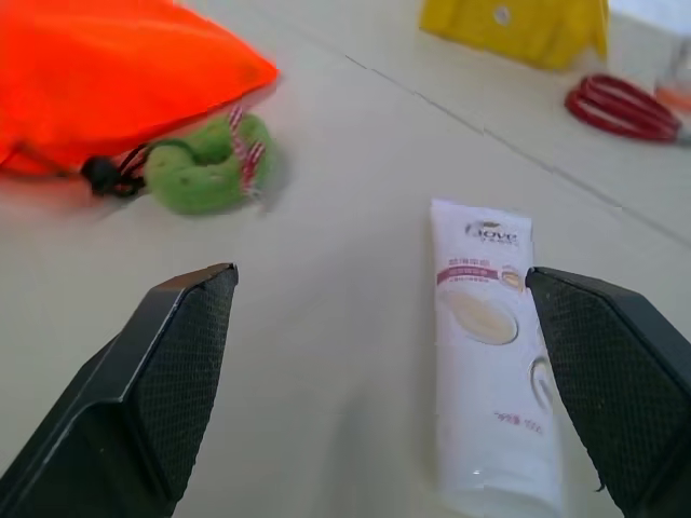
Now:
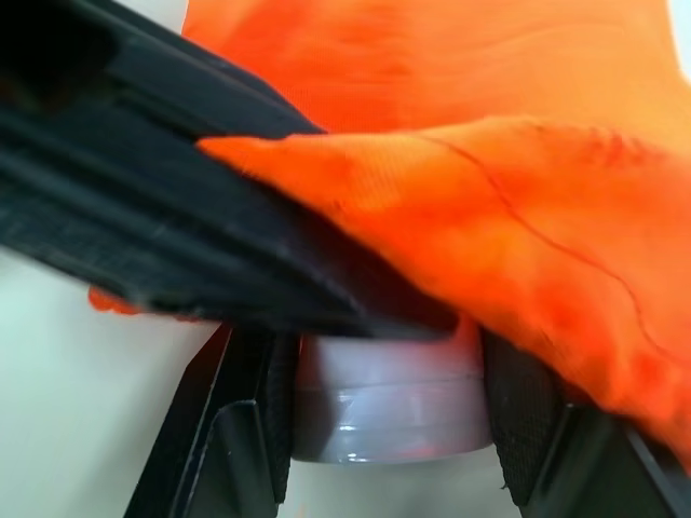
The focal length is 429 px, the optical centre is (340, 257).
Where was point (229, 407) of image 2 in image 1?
on the gripper
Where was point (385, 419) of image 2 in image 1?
out of view
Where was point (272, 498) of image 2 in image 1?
on the gripper
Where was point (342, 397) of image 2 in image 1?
out of view
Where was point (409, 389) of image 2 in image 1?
out of view
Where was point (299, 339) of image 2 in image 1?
out of view
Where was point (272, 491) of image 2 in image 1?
on the gripper
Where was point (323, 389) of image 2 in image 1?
out of view
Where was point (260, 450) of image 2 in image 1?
on the gripper
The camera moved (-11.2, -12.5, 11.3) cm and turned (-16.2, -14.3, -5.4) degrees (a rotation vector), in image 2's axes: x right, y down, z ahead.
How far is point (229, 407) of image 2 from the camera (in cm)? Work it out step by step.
Same point in image 1: it moves with the camera, so can't triangulate
Estimated depth: about 5.8 cm
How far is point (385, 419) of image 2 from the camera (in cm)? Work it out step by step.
Same point in image 1: out of view, so can't triangulate
Estimated depth: about 7.0 cm
